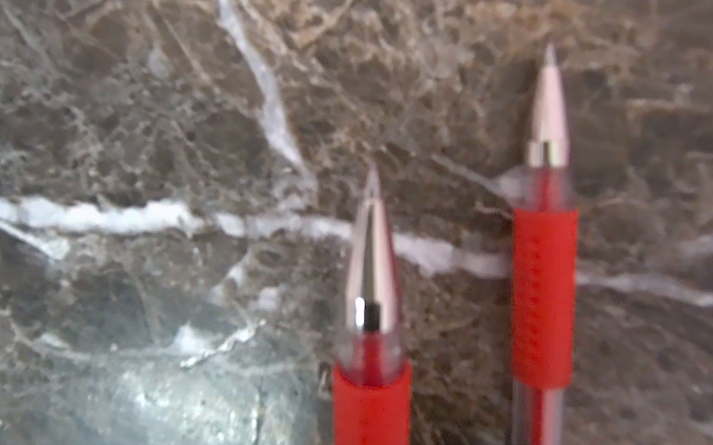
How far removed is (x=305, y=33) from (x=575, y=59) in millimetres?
48

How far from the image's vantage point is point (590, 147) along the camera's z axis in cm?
8.3

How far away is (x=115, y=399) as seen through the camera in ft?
0.346

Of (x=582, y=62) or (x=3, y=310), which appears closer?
(x=582, y=62)

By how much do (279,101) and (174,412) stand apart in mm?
66

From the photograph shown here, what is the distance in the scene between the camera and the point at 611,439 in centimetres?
9.3

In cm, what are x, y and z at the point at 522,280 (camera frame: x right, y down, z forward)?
(2.9, 0.9, 8.2)

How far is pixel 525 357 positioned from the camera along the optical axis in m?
0.084

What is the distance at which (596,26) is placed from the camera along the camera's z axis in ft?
0.261

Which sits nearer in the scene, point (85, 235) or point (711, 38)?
point (711, 38)

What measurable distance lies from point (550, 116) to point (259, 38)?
53 mm

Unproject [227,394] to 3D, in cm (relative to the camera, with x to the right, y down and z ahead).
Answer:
(-2.7, 3.4, 10.2)

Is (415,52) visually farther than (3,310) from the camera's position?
No

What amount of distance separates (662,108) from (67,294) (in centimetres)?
12.1

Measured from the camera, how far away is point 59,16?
9.1 cm

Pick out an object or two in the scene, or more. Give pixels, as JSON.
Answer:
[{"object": "red-grip pen", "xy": [369, 434]}]

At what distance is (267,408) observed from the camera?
0.332 feet

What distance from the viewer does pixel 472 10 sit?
0.081m
